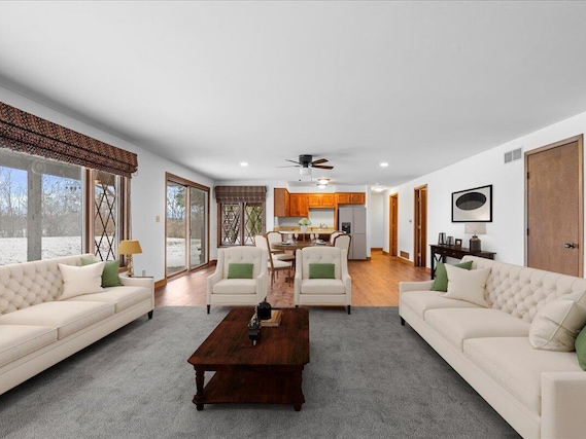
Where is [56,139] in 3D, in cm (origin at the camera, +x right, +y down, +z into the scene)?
(-253, -86, 322)

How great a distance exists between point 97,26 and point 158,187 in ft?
12.8

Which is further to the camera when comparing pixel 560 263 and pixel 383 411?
pixel 560 263

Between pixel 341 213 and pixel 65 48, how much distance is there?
7541 millimetres

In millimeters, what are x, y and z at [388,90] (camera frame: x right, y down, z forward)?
(918, -1227, 2691)

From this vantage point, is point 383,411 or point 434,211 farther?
point 434,211

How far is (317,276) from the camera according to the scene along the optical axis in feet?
13.5

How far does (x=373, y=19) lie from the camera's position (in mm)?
1739

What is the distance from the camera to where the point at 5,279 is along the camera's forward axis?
269cm

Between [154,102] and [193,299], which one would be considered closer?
[154,102]

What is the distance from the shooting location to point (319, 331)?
10.6 feet

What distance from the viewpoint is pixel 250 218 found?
861 centimetres

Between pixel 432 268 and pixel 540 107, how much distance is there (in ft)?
12.6

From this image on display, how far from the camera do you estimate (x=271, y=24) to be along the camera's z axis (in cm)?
182

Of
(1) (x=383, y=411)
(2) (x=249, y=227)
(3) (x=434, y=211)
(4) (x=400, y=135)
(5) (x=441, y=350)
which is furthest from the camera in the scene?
(2) (x=249, y=227)

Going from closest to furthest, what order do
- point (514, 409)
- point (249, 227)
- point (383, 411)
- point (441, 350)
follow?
point (514, 409), point (383, 411), point (441, 350), point (249, 227)

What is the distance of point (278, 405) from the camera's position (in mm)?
1937

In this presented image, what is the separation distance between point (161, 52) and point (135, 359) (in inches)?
102

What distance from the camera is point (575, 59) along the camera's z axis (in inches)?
82.0

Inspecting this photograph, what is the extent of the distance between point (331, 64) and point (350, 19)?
1.69ft

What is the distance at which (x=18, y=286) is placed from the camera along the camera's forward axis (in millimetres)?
2775

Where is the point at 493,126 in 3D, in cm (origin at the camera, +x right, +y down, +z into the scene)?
(265, -122, 365)

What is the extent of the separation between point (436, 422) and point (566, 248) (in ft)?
10.0
